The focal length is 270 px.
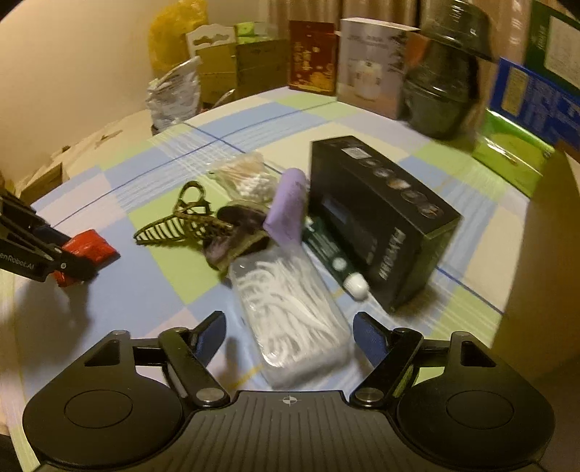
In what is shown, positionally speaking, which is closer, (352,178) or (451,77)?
(352,178)

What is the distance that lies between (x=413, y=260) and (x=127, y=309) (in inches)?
8.18

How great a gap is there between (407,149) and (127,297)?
1.301 ft

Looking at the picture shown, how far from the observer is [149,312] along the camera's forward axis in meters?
0.183

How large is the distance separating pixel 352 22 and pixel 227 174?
372 millimetres

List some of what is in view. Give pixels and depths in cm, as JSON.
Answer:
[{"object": "dark scrunchie", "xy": [236, 232], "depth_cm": 19.0}, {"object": "black box", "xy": [381, 218], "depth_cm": 16.5}, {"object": "green tube", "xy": [326, 251], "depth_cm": 21.5}, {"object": "lilac tube", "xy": [290, 207], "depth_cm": 22.2}, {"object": "dark jar", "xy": [442, 84], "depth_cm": 30.8}]

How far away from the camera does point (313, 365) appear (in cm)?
12.3

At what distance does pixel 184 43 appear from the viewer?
0.994m

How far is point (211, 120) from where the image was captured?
0.419 metres

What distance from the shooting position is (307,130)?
1.254 feet

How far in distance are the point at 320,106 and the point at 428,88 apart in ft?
0.679

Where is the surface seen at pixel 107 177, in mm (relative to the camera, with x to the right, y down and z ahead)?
(-260, -107, 319)

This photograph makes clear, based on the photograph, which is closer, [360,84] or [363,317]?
[363,317]

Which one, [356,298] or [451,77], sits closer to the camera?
[356,298]

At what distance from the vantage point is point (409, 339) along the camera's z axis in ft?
0.279

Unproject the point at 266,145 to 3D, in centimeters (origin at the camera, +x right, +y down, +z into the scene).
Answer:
(-2.8, -14.4, 34.9)

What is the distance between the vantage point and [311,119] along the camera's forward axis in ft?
1.350

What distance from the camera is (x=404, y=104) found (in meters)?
0.407
